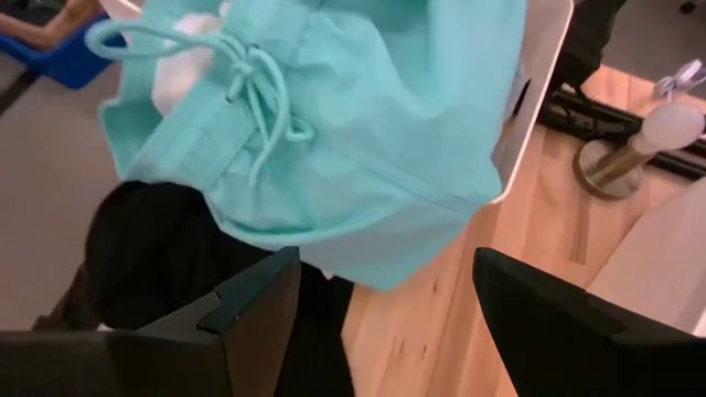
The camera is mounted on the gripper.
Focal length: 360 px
Operator: Tell me the sideways distance I'd have to cover to line up with the turquoise cloth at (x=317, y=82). Measure in cm. Leave out the unit. Use signs: + is right.
Robot: -3.7
Operator: depth of the turquoise cloth
Measure in cm. Leave out the unit.
Robot: 23.5
